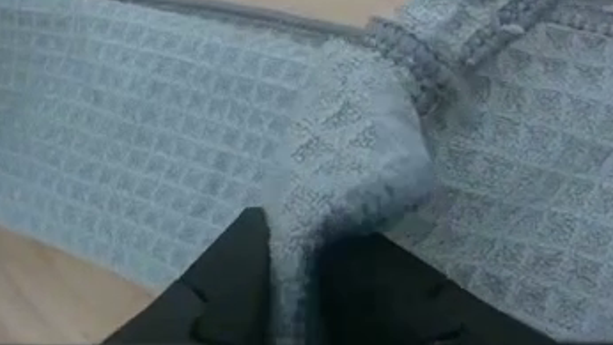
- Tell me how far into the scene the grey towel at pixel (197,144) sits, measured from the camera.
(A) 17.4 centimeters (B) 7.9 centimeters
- A
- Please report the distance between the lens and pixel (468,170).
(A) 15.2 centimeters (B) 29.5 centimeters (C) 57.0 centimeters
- A
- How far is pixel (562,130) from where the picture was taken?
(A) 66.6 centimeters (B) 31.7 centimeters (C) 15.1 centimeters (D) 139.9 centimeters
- C
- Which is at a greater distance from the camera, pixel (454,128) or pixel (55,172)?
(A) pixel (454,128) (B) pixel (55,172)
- B
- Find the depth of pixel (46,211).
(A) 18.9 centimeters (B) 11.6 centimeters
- A
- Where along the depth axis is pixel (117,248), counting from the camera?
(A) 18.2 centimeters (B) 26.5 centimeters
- A
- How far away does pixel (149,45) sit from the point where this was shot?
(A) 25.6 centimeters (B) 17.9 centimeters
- B
